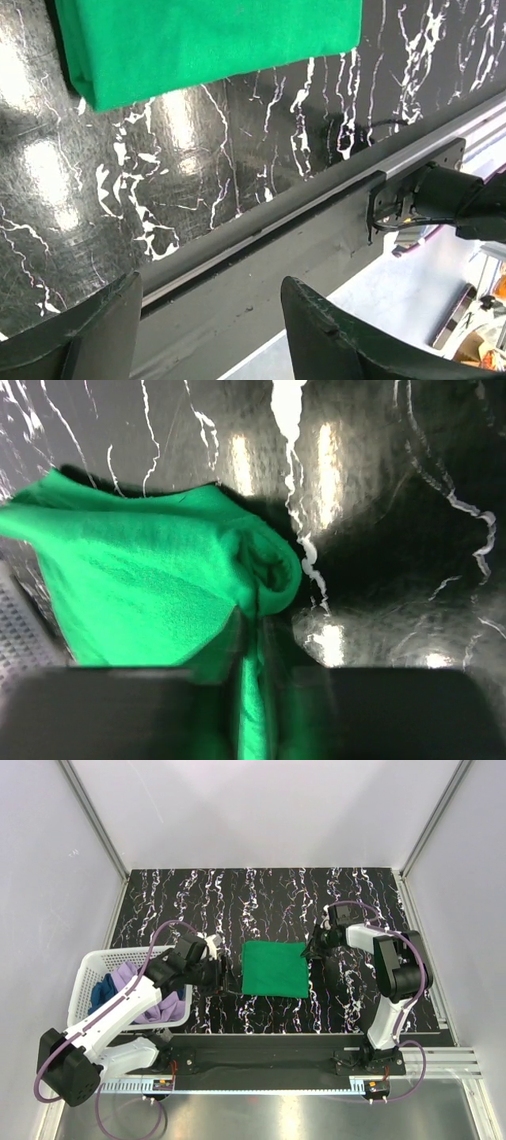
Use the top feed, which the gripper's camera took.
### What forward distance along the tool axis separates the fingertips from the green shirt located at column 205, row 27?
approx. 14.7 centimetres

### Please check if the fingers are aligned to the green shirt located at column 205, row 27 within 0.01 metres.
no

